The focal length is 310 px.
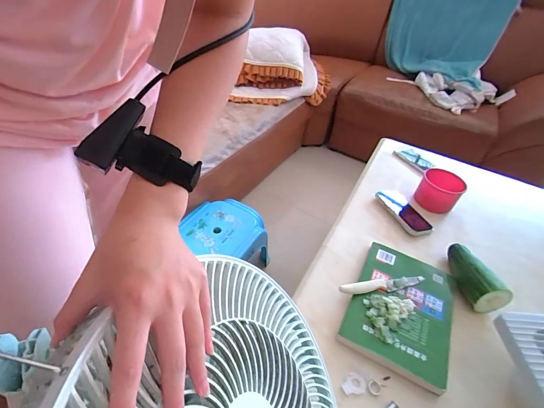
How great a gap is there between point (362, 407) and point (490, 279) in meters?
0.306

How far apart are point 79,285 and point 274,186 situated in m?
1.490

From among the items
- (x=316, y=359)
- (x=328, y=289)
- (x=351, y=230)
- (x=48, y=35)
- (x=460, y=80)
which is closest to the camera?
(x=48, y=35)

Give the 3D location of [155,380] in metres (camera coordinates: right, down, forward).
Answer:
(-0.084, 0.126, 0.221)

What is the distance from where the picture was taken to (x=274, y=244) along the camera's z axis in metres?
1.549

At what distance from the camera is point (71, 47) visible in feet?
0.818

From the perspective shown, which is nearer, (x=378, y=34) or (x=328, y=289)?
(x=328, y=289)

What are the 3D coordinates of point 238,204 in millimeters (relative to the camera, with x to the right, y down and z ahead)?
(-115, 1, 1058)

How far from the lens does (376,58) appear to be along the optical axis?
166.3 cm

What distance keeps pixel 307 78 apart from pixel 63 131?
3.930ft

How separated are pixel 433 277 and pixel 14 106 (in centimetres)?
67.4

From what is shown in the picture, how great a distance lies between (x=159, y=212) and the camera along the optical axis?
0.248m

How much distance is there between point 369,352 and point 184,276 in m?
0.390

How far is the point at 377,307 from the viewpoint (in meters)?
0.544

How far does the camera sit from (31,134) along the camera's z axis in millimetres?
297

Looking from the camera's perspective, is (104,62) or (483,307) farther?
(483,307)

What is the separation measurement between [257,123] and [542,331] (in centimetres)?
96.3

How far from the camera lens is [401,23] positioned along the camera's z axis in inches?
61.30

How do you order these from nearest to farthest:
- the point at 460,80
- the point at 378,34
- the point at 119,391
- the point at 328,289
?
the point at 119,391
the point at 328,289
the point at 460,80
the point at 378,34

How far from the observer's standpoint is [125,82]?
1.119 ft

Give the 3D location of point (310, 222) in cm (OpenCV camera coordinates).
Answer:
(17.8, 8.4, 146.2)

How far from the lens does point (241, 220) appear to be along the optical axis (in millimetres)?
1011

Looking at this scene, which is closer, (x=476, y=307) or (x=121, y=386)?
(x=121, y=386)
